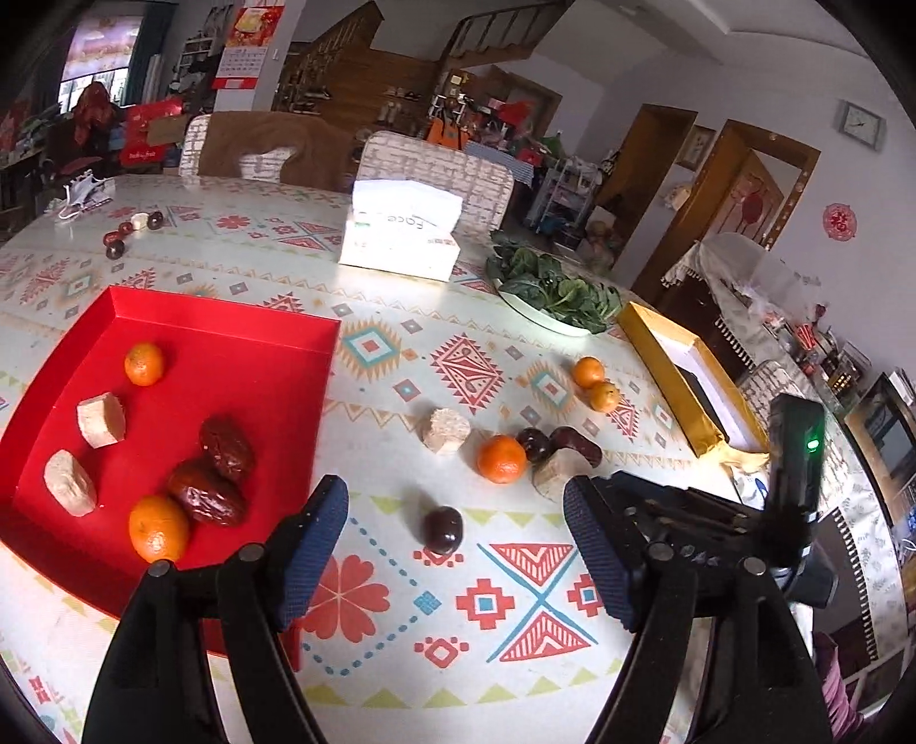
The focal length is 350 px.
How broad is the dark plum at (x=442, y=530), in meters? Looks like 0.023 m.
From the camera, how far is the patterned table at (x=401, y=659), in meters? Maybe 0.141 m.
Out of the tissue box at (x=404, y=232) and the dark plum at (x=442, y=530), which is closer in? Going with the dark plum.
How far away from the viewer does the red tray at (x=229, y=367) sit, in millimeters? I'd estimate 225 mm.
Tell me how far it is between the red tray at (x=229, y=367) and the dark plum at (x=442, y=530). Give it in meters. About 0.193 m.
